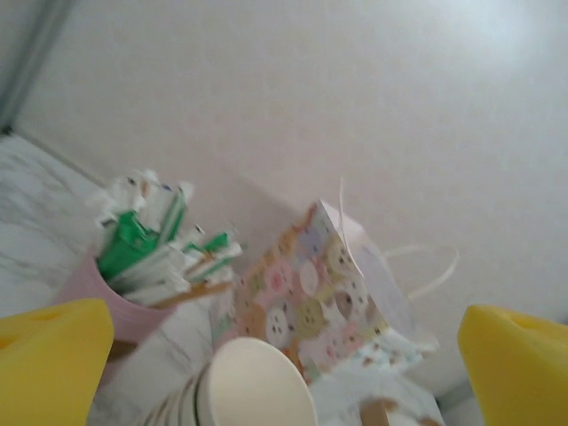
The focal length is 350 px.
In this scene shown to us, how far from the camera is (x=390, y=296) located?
0.461 metres

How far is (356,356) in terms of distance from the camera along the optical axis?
356 millimetres

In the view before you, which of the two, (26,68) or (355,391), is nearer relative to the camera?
(355,391)

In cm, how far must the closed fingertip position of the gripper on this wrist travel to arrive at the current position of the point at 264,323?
38.5

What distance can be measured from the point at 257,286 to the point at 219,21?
40.2cm

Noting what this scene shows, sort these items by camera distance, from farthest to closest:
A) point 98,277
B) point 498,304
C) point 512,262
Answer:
point 498,304
point 512,262
point 98,277

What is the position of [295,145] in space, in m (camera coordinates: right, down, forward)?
(0.023, -0.117, 0.613)

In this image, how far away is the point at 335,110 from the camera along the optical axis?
58.4cm

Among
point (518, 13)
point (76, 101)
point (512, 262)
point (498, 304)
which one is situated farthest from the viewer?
point (498, 304)

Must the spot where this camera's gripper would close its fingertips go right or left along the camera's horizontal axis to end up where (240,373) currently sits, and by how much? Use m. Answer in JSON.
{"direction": "left", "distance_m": 0.032}

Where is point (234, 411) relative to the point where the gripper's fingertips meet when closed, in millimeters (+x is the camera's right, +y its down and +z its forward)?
(-34, 108, 142)

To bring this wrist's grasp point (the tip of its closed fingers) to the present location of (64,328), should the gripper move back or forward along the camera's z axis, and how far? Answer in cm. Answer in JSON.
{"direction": "back", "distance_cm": 1.9}

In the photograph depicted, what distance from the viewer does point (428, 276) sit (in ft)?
2.472

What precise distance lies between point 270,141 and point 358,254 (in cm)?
24.8

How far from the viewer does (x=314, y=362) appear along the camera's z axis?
14.90 inches

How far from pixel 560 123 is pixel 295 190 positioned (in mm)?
471

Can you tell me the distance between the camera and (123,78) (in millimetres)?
564

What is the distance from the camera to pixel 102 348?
0.301ft

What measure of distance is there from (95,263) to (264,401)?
7.13 inches

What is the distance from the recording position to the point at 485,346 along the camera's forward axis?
0.274 ft

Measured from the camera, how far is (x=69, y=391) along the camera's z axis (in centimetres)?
7.9

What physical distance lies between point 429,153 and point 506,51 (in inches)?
7.47

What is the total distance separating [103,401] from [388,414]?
0.517m

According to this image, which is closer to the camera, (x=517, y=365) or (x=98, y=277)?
(x=517, y=365)

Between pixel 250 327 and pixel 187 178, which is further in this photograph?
pixel 187 178

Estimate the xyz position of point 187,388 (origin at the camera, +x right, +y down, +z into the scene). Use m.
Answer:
(-0.058, 0.108, 0.211)

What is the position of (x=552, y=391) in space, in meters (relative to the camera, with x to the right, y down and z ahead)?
(0.050, 0.033, 0.063)
